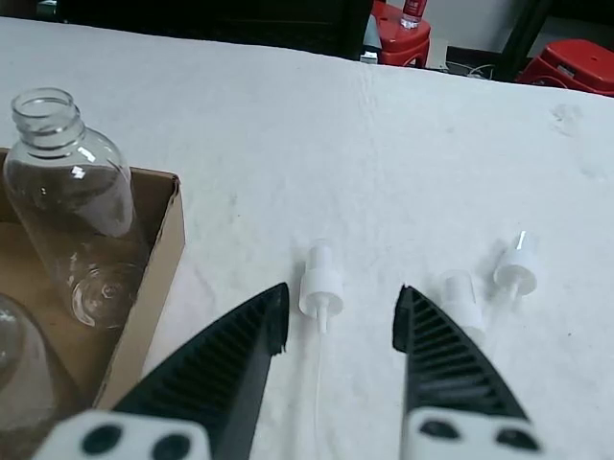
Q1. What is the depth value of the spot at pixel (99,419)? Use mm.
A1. 74 mm.

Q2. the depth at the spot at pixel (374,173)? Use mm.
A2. 341 mm.

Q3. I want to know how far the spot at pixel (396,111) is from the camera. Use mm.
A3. 409 mm.

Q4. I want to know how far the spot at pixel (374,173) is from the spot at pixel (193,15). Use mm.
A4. 505 mm.

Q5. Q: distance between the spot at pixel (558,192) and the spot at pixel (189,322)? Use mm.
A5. 314 mm.

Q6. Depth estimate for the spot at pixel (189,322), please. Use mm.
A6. 232 mm.

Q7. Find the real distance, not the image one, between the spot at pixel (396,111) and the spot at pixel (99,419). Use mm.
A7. 382 mm.

